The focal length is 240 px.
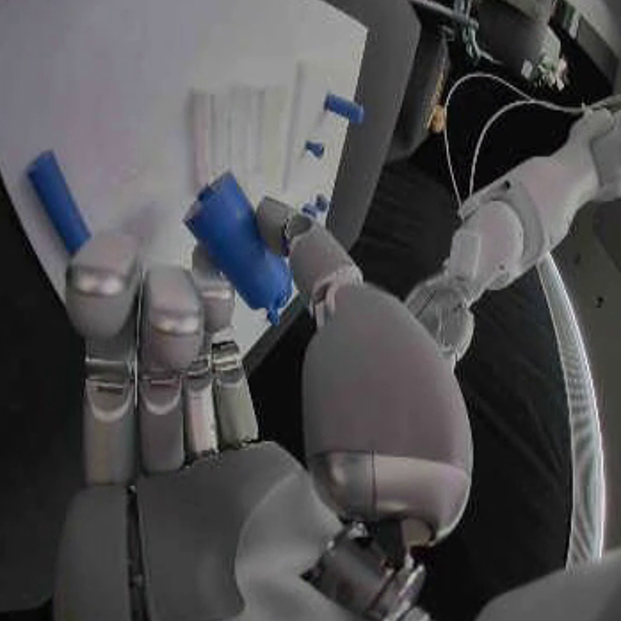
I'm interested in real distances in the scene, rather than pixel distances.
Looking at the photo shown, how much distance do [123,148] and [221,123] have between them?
0.073m

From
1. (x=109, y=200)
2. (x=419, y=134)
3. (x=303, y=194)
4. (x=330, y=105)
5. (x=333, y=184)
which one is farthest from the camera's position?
(x=419, y=134)

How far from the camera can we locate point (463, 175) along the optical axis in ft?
7.813

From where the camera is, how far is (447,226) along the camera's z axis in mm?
1865

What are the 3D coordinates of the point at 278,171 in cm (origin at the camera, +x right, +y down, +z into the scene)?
(-3.0, -11.5, 22.9)

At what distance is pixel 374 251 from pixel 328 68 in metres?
1.173

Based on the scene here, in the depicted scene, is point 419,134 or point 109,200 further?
point 419,134

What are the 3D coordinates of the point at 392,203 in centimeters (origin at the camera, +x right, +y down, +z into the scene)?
(63.8, -63.5, 172.3)

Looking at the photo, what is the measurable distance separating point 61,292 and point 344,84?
0.342 meters

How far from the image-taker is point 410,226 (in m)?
1.629

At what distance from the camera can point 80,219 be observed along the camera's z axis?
8.1 centimetres

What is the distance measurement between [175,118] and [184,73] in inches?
0.91

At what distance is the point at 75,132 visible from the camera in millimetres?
63

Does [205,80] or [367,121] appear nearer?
[205,80]

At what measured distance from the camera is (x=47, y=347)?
9.0cm

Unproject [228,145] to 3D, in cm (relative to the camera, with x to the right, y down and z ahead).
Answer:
(-5.8, -10.1, 15.7)

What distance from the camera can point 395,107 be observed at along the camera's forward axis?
1.771 ft

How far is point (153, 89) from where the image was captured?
0.089 m

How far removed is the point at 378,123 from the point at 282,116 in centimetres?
37.7

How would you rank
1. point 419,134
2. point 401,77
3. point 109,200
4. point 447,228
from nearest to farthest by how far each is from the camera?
point 109,200
point 401,77
point 419,134
point 447,228

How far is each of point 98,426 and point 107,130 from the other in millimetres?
115

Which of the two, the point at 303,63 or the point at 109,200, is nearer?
the point at 109,200

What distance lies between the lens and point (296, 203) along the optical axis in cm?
29.3
